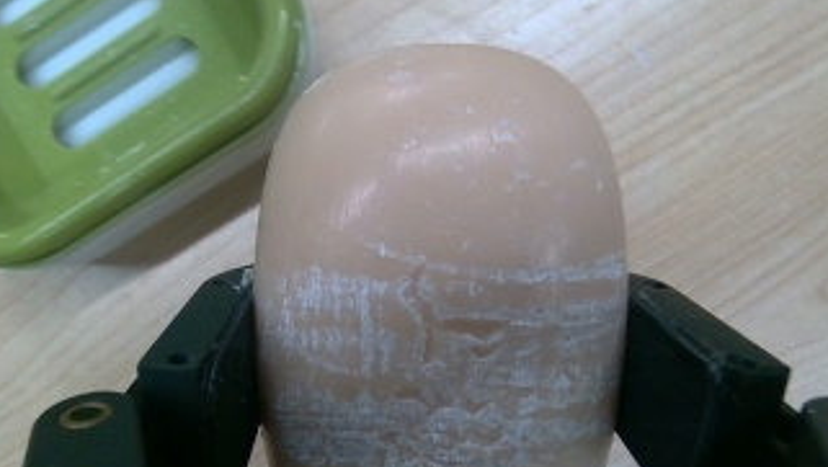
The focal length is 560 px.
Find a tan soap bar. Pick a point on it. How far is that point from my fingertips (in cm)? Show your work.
Where the fingertips would meet: pixel (422, 336), depth ≈ 11.4 cm
Tan soap bar: pixel (444, 279), depth ≈ 6.6 cm
Ahead = object depth - fingertip depth = 6.6 - 11.4 = -4.8 cm
Right of the fingertips ≈ -0.1 cm
Down from the fingertips ≈ -1.0 cm
Distance = √(ahead² + right² + down²) = √((-4.8)² + (-0.1)² + (-1.0)²) = 4.9 cm
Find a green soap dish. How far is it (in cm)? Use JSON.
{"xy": [58, 109], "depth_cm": 14.6}
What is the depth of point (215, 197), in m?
0.150
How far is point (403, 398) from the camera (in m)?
0.070
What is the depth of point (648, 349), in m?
0.075
